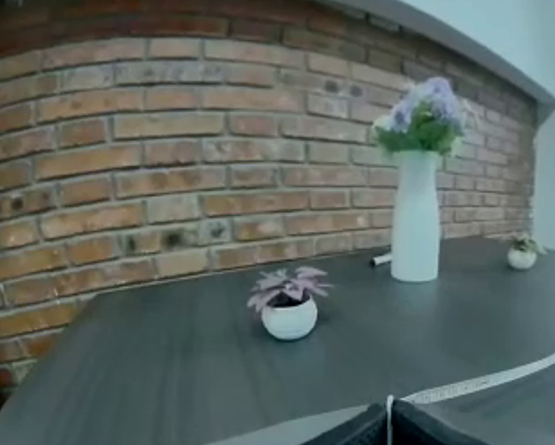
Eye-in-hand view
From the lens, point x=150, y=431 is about 0.178 m away.
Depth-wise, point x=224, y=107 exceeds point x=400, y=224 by 0.177 m.
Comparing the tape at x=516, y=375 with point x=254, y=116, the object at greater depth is point x=254, y=116.
